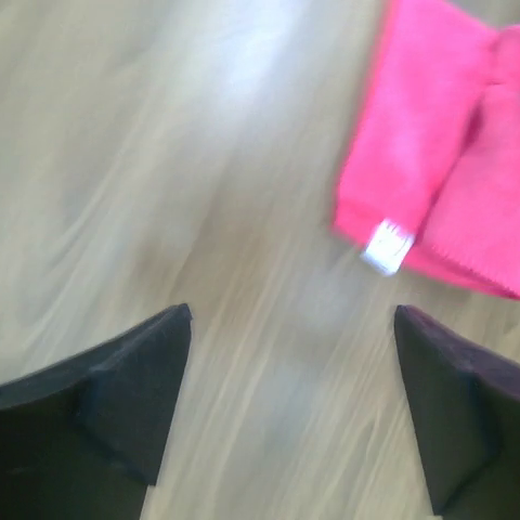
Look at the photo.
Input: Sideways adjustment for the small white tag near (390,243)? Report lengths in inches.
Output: 2.2 inches right
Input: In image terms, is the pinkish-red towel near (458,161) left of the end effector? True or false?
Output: False
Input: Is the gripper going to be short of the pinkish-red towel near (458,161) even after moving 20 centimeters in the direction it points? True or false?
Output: False
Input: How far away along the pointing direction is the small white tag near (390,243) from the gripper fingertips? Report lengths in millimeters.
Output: 95 millimeters
